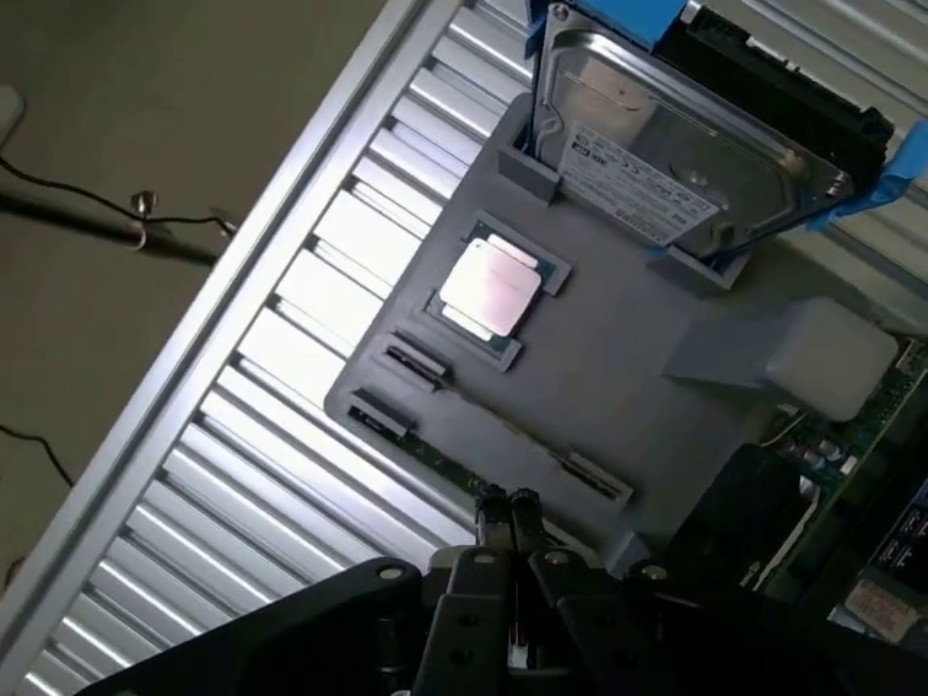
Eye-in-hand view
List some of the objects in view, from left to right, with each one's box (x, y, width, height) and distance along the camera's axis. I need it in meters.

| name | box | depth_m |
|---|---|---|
| green circuit board | [349, 407, 138, 87] | 0.293 |
| silver CPU processor | [439, 235, 103, 106] | 0.291 |
| silver CPU processor | [532, 4, 322, 253] | 0.192 |

